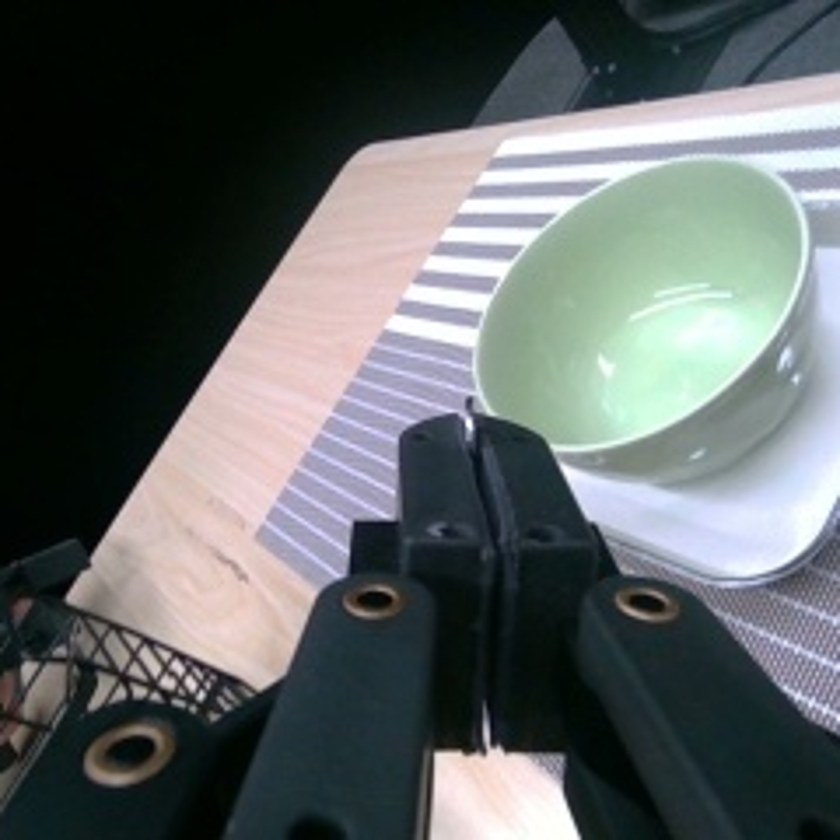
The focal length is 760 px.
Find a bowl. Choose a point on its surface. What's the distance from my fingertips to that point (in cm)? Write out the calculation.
Where the fingertips would meet: pixel (447, 464), depth ≈ 11.2 cm
Bowl: pixel (642, 337), depth ≈ 31.4 cm
Ahead = object depth − fingertip depth = 31.4 − 11.2 = 20.2 cm
Right of the fingertips ≈ 9.6 cm
Down from the fingertips ≈ -4.0 cm
Straight-line distance = √(ahead² + right² + down²) = √(20.2² + 9.6² + (-4.0)²) = 22.7 cm
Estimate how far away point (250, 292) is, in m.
1.313
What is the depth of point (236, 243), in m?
1.281
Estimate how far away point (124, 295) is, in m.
1.180
